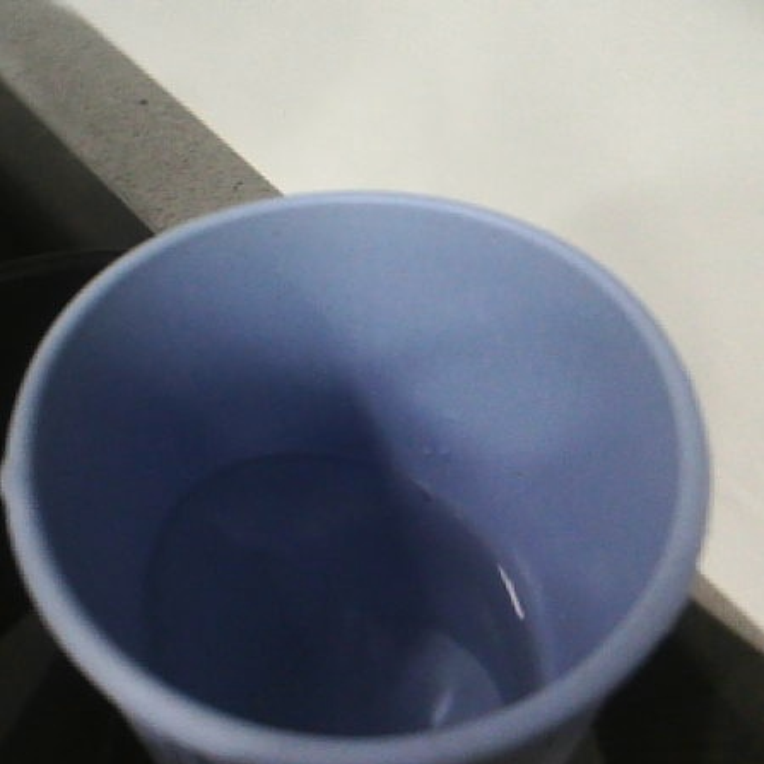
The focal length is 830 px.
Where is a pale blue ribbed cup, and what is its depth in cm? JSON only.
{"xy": [424, 337], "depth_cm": 15.1}
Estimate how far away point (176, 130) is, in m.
0.588
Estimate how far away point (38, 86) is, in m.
0.583
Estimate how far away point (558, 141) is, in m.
0.390
